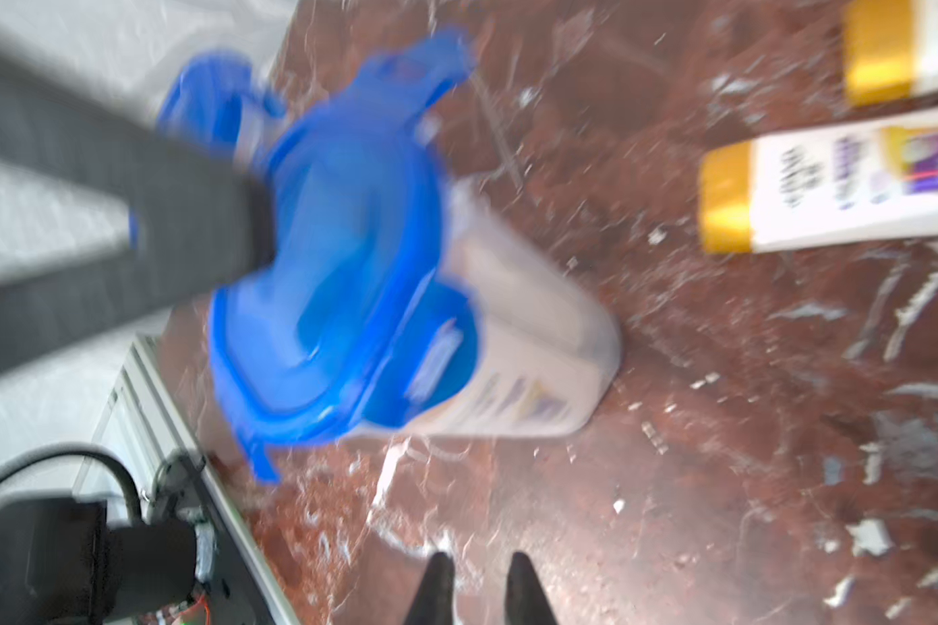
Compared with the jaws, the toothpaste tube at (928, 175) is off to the right.
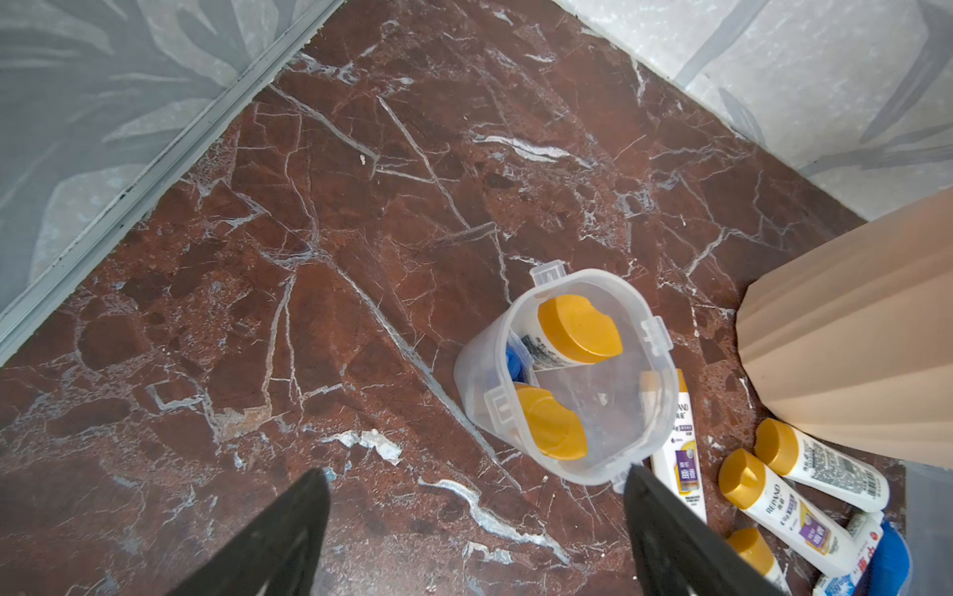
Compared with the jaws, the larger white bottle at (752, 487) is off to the right.
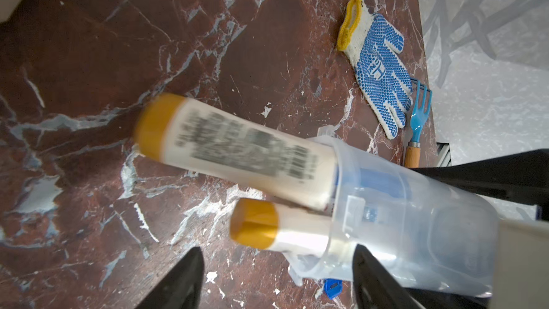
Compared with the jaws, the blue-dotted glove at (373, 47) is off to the right.
